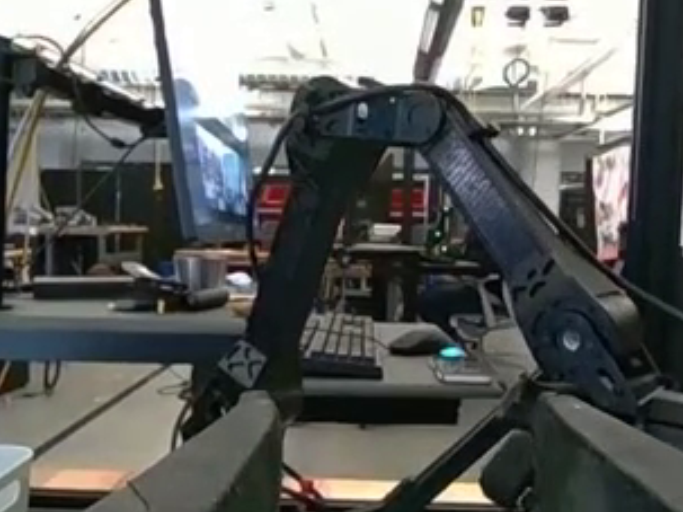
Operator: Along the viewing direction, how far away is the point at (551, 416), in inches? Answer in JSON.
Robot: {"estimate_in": 3.9}
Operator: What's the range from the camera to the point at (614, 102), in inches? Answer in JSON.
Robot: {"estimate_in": 211.4}
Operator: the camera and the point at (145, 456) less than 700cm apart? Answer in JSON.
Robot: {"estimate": true}
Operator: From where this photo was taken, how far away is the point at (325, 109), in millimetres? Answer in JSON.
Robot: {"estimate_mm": 557}
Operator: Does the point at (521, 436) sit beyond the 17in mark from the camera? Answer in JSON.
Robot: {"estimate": true}
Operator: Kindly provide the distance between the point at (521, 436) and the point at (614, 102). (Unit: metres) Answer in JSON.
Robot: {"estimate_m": 5.276}
